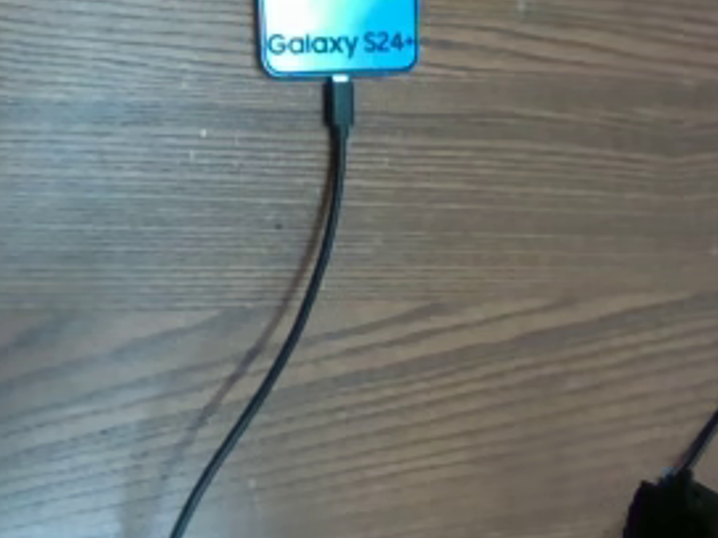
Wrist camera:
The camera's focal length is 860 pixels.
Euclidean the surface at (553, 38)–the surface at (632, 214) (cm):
10.1
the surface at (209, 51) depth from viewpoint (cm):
36.7
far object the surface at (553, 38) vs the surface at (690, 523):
surface at (553, 38)
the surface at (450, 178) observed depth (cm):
42.6
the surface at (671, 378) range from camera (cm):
49.9
